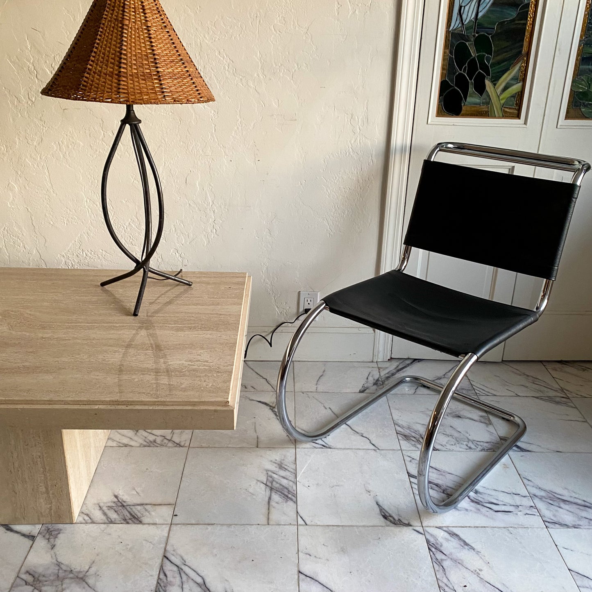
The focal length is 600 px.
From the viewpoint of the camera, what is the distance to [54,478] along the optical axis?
57.2 inches

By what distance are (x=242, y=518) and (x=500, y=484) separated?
728 mm

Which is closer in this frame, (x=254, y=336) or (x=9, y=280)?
(x=9, y=280)

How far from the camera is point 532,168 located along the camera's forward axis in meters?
2.03

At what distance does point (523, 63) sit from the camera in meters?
1.93

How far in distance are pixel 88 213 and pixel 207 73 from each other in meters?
0.62

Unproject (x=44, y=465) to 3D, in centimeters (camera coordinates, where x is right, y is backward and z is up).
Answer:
(-61, -145, -41)

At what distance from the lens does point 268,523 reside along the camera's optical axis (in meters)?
1.51

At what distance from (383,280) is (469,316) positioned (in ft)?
1.03

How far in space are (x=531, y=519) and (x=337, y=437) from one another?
589mm

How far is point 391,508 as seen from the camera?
62.1 inches

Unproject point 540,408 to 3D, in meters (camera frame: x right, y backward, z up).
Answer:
(0.83, -2.02, -0.38)

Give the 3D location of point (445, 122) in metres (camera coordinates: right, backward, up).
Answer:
(0.50, -1.98, 0.58)

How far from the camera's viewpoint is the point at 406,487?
1651 millimetres

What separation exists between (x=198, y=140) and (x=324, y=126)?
413 millimetres

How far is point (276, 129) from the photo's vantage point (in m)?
1.94

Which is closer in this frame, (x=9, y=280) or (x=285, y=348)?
(x=9, y=280)

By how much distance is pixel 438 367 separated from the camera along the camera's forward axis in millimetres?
2275

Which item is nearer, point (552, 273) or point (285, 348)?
point (552, 273)

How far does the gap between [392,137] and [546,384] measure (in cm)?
105

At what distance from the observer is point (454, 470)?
172 centimetres
